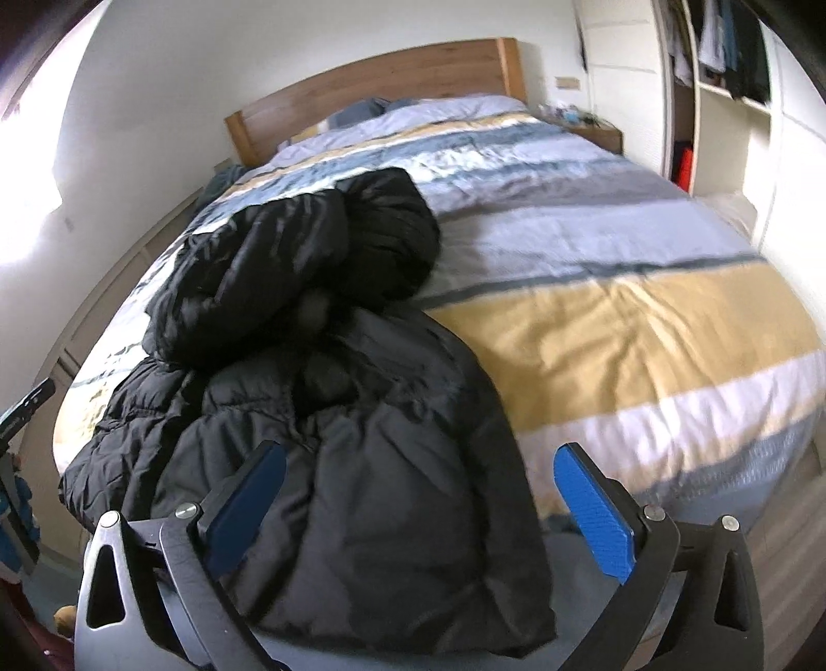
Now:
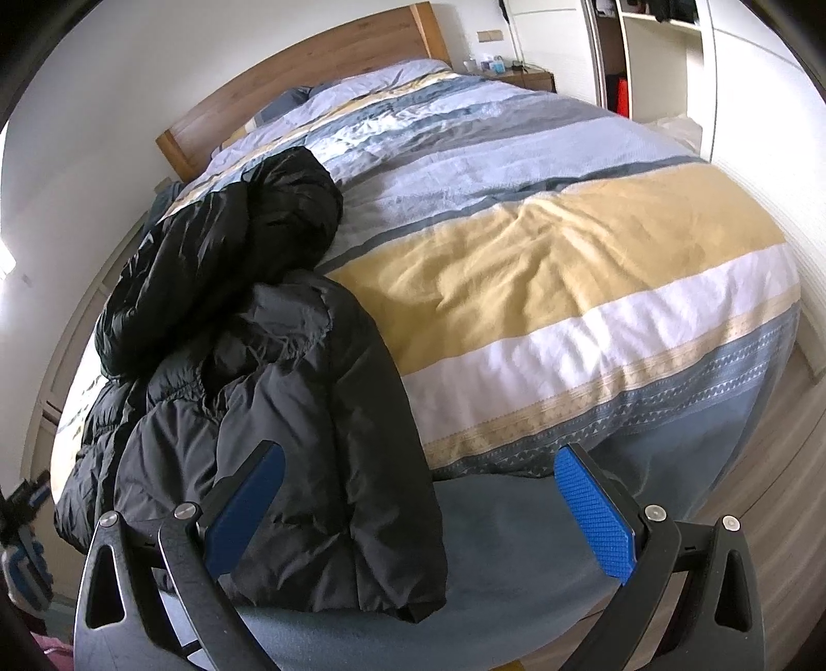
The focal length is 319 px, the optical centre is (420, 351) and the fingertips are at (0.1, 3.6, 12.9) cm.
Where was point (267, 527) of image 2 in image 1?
[401, 576]
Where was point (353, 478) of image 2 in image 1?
[491, 533]
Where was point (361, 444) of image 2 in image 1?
[500, 504]
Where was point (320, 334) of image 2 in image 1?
[445, 385]
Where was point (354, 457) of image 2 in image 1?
[493, 515]
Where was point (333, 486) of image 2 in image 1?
[474, 539]
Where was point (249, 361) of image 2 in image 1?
[349, 391]
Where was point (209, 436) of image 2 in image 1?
[301, 465]
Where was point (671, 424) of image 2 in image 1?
[706, 502]
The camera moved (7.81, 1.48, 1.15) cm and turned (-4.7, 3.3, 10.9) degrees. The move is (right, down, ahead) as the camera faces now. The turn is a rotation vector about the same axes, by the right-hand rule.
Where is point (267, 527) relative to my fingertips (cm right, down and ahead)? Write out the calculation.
Same point in image 1: (401, 576)
Lens distortion: too large to triangulate
Estimated depth ~ 12.6 cm
Right of the camera ~ -7.5 cm
Down from the camera ~ 8.7 cm
Offset = (right, down, depth) - fingertips = (-7.5, 8.7, 12.6) - (0.1, 3.6, 12.9) = (-7.6, 5.1, -0.3) cm
If I closed now, would that point be between the fingertips? no
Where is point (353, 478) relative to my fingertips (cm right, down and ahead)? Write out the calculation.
Same point in image 1: (491, 533)
Lens distortion: too large to triangulate
Estimated depth ~ 14.4 cm
Right of the camera ~ -3.3 cm
Down from the camera ~ 6.2 cm
Offset = (right, down, depth) - fingertips = (-3.3, 6.2, 14.4) - (0.1, 3.6, 12.9) = (-3.4, 2.6, 1.5) cm
If I closed now, would that point be between the fingertips? no
